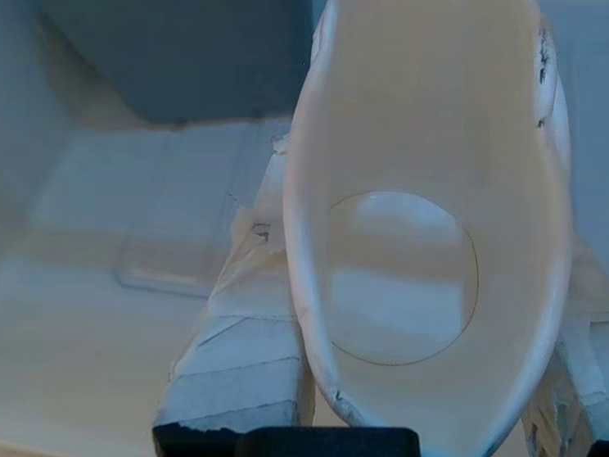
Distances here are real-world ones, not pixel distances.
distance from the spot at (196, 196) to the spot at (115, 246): 3.4 cm
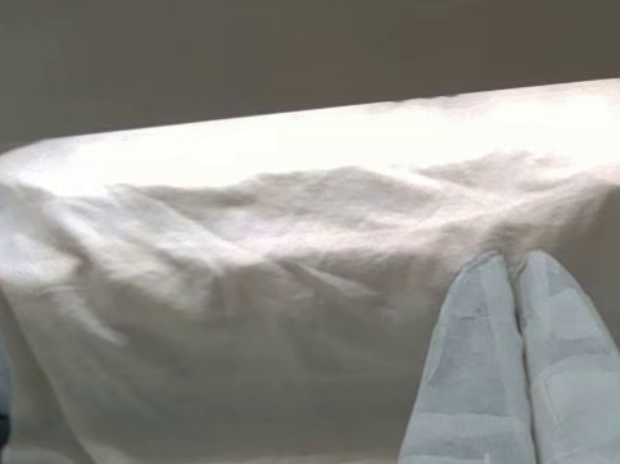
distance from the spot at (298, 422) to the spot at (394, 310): 15.2 cm
